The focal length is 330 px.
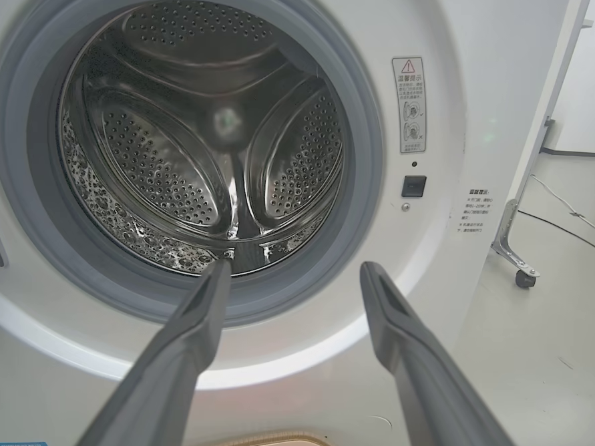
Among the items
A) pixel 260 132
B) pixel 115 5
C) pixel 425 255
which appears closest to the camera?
pixel 115 5

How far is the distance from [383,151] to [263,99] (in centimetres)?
34.8

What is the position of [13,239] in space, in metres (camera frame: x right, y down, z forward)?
(-0.253, 0.014, 0.285)

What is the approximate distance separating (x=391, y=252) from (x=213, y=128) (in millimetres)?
413

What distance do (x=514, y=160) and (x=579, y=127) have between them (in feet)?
11.379

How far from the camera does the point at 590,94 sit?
2.663m

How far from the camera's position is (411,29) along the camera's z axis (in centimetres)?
24.3

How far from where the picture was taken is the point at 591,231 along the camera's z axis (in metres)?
1.403

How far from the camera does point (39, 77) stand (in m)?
0.243

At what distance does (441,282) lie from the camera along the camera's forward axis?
332 mm

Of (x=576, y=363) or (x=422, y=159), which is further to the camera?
(x=576, y=363)

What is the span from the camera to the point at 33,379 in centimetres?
33.7

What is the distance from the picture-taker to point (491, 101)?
0.872 ft

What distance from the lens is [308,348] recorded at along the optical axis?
1.163 ft

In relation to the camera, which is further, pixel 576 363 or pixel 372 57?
pixel 576 363

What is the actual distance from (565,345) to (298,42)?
98.4 cm

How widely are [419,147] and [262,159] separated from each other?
38.5 cm

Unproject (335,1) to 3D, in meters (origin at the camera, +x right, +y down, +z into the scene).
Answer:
(0.027, -0.157, 0.234)

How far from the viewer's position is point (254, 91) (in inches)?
22.16

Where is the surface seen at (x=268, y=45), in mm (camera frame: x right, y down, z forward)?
(-45, -282, 530)

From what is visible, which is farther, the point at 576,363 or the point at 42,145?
the point at 576,363

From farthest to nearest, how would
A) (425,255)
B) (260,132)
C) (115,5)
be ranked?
(260,132) > (425,255) > (115,5)

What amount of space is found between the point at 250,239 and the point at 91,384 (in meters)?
0.388
